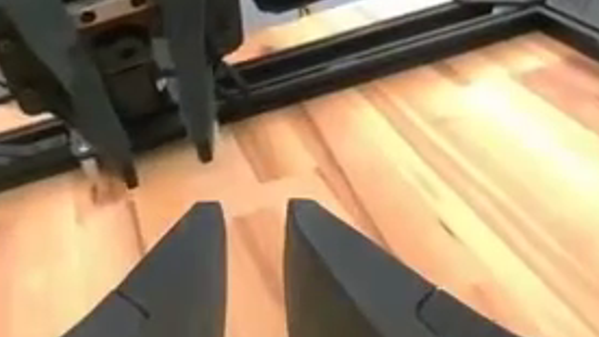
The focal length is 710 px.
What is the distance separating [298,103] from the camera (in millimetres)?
618

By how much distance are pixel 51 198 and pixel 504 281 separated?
1.116 ft

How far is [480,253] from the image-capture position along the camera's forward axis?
433mm

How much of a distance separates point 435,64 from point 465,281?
274 mm

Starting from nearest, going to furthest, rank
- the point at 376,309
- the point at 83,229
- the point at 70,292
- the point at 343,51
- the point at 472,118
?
the point at 376,309
the point at 70,292
the point at 83,229
the point at 472,118
the point at 343,51

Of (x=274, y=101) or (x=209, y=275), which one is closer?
(x=209, y=275)

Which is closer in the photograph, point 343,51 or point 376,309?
point 376,309

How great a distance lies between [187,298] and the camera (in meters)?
0.07

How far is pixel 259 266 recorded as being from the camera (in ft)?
1.47

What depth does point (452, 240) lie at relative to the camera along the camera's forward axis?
444mm

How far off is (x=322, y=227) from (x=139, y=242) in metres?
0.41

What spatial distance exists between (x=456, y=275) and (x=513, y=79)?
0.777ft

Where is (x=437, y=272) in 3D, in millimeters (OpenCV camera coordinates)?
(76, 58, 423)

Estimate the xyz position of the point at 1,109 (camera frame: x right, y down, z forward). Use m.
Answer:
(-0.317, -0.061, 0.708)

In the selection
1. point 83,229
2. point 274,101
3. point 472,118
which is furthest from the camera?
point 274,101

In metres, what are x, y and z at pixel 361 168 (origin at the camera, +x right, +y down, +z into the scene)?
(0.042, -0.001, 0.522)

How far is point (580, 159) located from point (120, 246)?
12.30 inches

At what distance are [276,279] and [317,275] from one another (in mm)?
353

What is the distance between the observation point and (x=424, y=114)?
1.879 feet

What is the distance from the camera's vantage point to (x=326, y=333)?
0.09 metres

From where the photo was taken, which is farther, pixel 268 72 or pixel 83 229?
pixel 268 72

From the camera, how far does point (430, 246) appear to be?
443mm

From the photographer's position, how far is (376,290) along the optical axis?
0.255 feet
